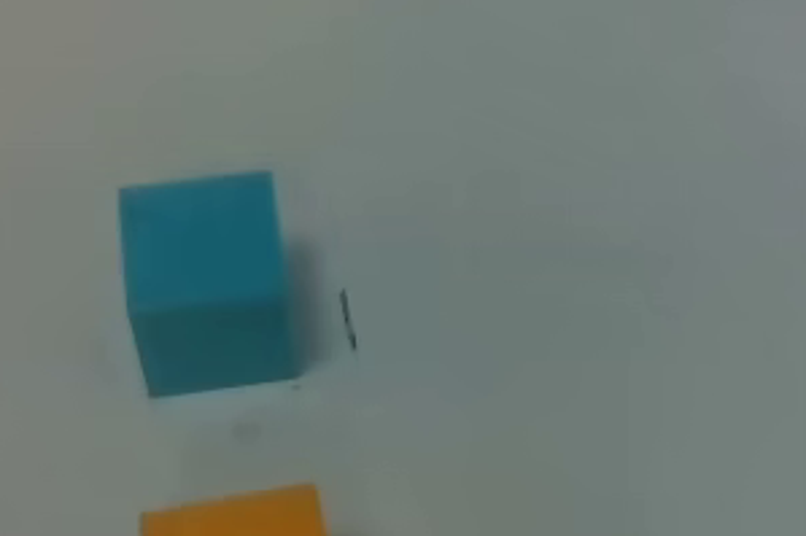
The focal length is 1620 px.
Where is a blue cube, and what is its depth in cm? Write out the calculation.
Pixel: (203, 249)
Edges: (194, 182), (220, 385)
Size in the image = √((220 − 194)² + (385 − 182)²) = 205 px
True size ≈ 5.3 cm
Depth = focal length × true size ÷ size in the image = 1620 × 5.3 ÷ 205 = 41.9 cm
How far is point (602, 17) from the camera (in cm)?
51.9
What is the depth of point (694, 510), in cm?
41.0
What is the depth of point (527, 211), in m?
0.470
